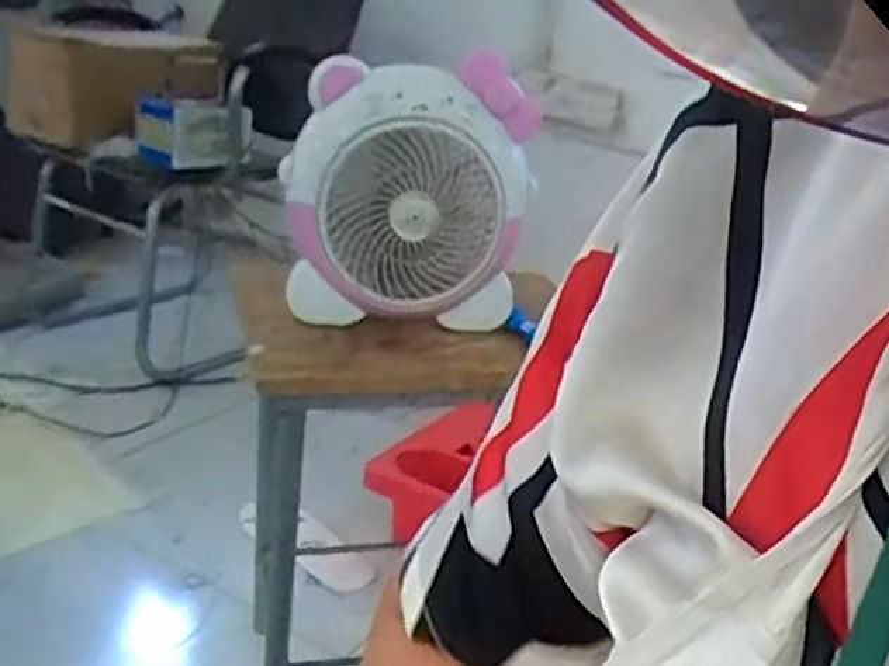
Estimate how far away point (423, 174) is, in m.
0.916
